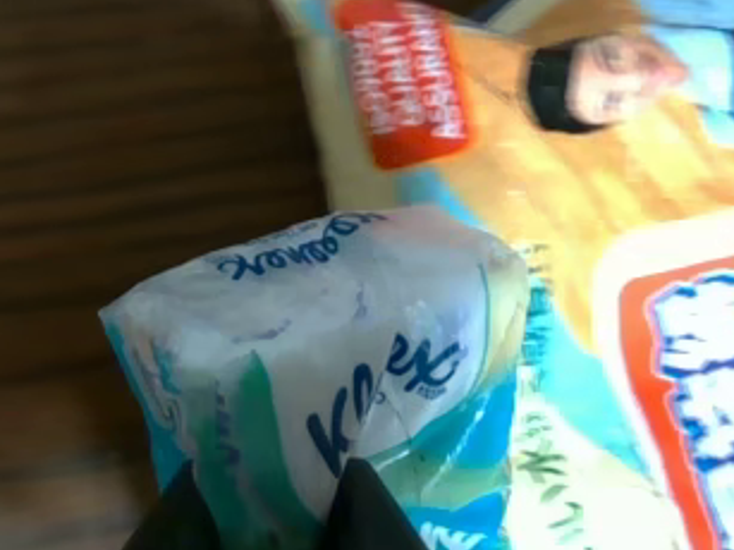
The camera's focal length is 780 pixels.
Q1. the depth at pixel (158,328) in cm? Round it.
A1. roughly 9 centimetres

Q2. Which one is farther, camera-wise: pixel (610,484) or pixel (412,271)?
A2. pixel (610,484)

Q3. Estimate depth: pixel (448,335). [cm] Round it.
A3. roughly 9 centimetres

Q4. is pixel (536,144) further away than 20 centimetres from cam
A4. no

Q5. Pixel (17,194) is how far from the camera in cm? Round it.
A5. roughly 13 centimetres

Q6. Tell me the distance from the viewpoint to pixel (608,70). [cm] Round it.
A6. roughly 12 centimetres

